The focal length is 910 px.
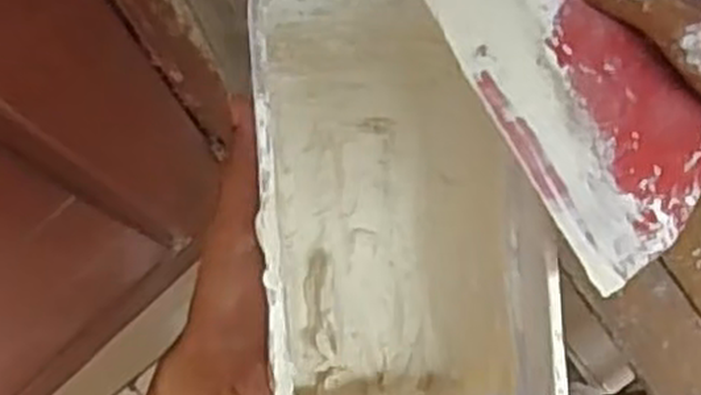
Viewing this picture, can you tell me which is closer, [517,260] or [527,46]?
[527,46]

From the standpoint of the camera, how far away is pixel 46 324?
3.895 feet

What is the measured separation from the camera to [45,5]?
642 millimetres

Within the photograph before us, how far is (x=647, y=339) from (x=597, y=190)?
2.499ft

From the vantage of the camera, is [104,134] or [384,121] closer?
[384,121]

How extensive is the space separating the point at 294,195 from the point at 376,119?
5.8 cm

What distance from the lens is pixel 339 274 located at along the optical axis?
1.513 ft

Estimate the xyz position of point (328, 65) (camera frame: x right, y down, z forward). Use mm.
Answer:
(-10, -65, 454)

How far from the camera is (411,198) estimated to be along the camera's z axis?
1.551ft

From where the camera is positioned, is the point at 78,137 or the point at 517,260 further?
the point at 78,137

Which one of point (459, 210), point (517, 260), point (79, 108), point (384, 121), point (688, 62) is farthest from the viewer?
point (79, 108)

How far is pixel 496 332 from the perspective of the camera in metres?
0.392

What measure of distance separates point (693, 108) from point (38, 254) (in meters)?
0.882

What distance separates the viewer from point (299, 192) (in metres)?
0.463

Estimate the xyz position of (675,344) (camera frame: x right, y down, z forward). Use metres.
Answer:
(0.374, 0.169, 1.027)

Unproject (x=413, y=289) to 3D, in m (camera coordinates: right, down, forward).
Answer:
(0.033, 0.047, 0.469)

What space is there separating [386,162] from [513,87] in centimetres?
15.7

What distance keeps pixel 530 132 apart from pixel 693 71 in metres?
0.060

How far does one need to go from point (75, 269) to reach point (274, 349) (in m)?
0.892

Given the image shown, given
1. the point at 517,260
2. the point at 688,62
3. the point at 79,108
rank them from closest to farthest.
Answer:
1. the point at 688,62
2. the point at 517,260
3. the point at 79,108

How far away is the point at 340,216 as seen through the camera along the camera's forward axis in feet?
1.524

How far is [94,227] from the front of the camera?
1.144 metres

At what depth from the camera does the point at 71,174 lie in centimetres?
80.7
